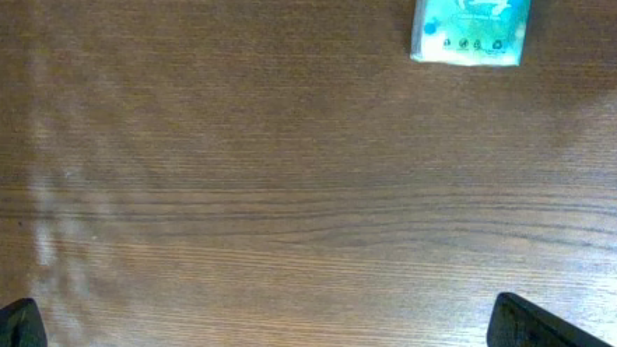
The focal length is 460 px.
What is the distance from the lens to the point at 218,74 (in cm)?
27.1

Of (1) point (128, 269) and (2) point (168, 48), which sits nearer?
(2) point (168, 48)

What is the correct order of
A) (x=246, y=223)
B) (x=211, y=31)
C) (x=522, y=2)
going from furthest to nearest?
(x=246, y=223)
(x=211, y=31)
(x=522, y=2)

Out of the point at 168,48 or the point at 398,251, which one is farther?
the point at 398,251

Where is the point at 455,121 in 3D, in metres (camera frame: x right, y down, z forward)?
(0.087, -0.031, 0.278)

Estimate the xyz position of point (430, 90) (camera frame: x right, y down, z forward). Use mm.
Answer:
(71, -49, 274)

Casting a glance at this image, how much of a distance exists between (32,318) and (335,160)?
210 millimetres

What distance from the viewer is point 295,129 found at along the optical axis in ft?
0.91

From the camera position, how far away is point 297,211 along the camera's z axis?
0.29 m

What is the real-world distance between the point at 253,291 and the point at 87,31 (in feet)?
0.64

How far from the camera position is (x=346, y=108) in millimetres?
276

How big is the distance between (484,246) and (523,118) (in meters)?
0.08

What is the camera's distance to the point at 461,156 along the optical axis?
282 millimetres

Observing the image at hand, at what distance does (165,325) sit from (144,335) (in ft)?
0.06

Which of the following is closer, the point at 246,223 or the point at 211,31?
the point at 211,31

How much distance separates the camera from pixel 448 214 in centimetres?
29.0

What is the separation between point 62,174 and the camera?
28.4cm

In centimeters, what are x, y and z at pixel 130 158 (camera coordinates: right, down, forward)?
(-11.4, -0.9, 28.2)

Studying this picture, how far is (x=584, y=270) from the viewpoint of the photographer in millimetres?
297

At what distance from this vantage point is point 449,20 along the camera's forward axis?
9.40 inches

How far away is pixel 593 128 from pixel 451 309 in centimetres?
14.0

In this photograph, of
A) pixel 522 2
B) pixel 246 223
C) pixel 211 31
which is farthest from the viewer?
pixel 246 223

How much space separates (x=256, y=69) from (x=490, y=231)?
0.575 ft
